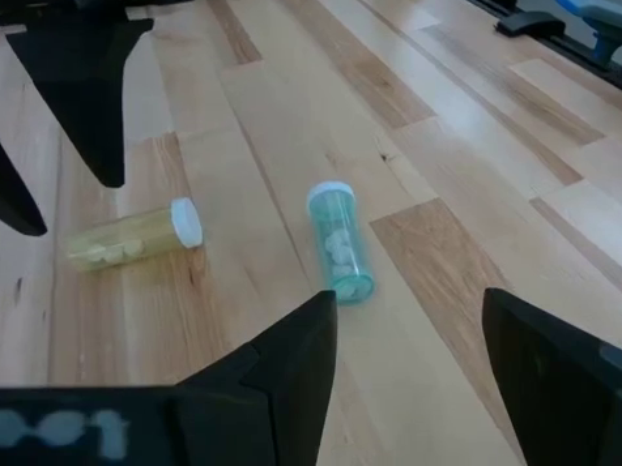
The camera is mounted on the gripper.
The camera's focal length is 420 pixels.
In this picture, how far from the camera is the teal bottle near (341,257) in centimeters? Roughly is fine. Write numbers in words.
Twenty-one centimetres

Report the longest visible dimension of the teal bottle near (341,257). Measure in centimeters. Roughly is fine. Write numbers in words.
Seven centimetres

